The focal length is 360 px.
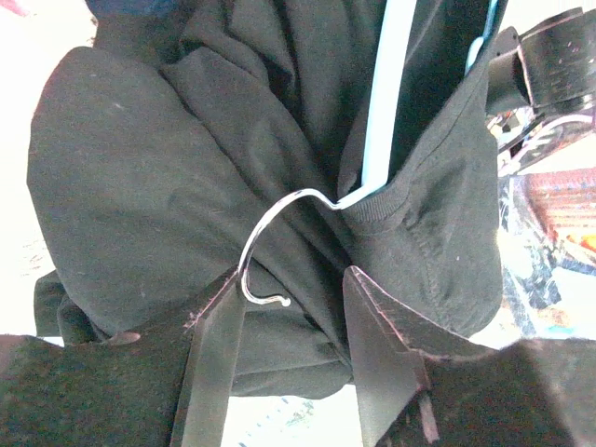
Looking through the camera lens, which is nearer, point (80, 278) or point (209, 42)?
point (80, 278)

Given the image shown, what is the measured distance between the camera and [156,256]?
0.610 feet

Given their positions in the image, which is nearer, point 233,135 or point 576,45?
point 233,135

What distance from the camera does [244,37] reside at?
0.661ft

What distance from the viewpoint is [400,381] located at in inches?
2.69

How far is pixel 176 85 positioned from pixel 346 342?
19.5cm

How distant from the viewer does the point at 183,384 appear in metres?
0.072

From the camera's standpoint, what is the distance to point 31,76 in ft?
0.791

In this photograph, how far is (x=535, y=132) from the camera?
0.400 m

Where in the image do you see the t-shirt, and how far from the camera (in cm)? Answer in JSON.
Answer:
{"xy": [141, 186], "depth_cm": 18.6}

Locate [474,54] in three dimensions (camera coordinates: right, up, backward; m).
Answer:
(0.093, 0.094, -0.193)

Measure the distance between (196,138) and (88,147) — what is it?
0.056 m

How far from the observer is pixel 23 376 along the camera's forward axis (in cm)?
3.5

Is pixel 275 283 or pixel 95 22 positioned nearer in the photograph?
pixel 275 283

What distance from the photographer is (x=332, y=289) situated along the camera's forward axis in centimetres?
23.3

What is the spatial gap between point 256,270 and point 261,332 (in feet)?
0.120

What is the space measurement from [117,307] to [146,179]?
68 millimetres

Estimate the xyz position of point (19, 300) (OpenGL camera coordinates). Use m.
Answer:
(-0.210, -0.053, -0.265)
